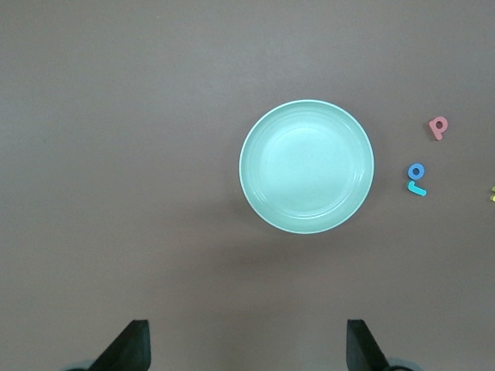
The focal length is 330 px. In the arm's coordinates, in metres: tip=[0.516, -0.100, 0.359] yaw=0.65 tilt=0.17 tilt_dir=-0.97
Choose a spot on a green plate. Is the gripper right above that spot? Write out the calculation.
Green plate: at (306, 166)
Where the gripper would land: (265, 182)
Offset right in the image ~ 0.063 m
Offset up in the image ~ 0.023 m
Image right, in the arm's axes = (cos(yaw), sin(yaw)) = (cos(0.65), sin(0.65)) = (0.796, 0.605)
Image up, in the arm's axes = (-sin(yaw), cos(yaw)) = (-0.605, 0.796)
Move = offset right * image right + offset up * image up = 0.063 * (0.796, 0.605) + 0.023 * (-0.605, 0.796) = (0.036, 0.056) m
Target = tip + move = (0.516, -0.100) + (0.036, 0.056) = (0.552, -0.044) m
Length of the move = sqrt(0.036**2 + 0.056**2) = 0.067 m
Lined up (within 0.02 m)? 0.067 >= 0.02, so no
